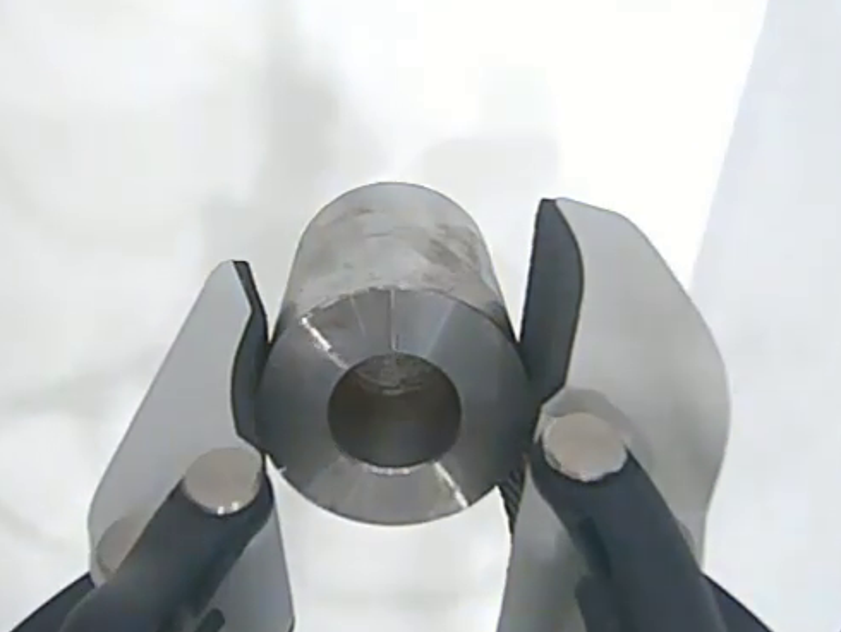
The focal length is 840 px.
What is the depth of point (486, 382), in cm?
10.0
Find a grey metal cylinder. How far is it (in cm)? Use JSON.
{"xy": [390, 349], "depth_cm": 9.8}
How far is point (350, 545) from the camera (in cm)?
22.3
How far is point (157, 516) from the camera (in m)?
0.080
